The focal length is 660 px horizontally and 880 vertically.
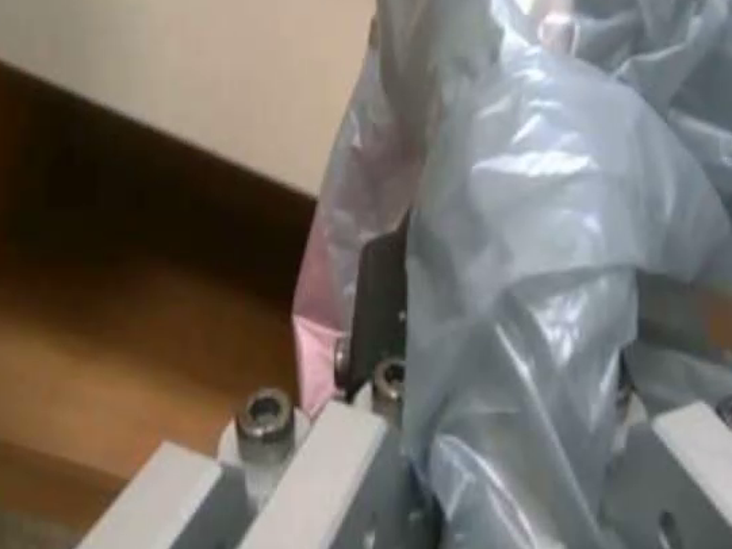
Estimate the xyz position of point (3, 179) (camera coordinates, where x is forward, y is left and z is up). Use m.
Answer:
(0.551, 0.293, 0.059)

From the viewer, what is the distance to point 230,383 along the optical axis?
585 mm

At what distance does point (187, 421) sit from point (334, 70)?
0.304m

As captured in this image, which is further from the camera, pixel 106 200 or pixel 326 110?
pixel 106 200

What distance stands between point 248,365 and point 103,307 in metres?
0.128

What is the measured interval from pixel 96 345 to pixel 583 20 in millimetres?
521

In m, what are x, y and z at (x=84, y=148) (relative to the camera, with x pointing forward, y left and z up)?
(0.711, 0.295, 0.101)

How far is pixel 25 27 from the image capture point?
32.5 cm

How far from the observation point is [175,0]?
0.313 metres

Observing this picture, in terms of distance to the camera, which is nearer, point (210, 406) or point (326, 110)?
point (326, 110)

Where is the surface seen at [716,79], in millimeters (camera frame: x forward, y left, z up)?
(115, -64, 27)

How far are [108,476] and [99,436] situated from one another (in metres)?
0.027

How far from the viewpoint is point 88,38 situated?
32.4cm

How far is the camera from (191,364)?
58.3 centimetres

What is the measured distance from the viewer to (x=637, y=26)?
11.1 cm

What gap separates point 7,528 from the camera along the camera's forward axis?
1.702 ft

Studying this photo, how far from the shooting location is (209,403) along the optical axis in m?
0.562

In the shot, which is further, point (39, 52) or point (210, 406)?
point (210, 406)

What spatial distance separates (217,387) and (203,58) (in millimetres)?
298

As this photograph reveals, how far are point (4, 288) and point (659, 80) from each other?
1.853ft

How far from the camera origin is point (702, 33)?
0.112 metres
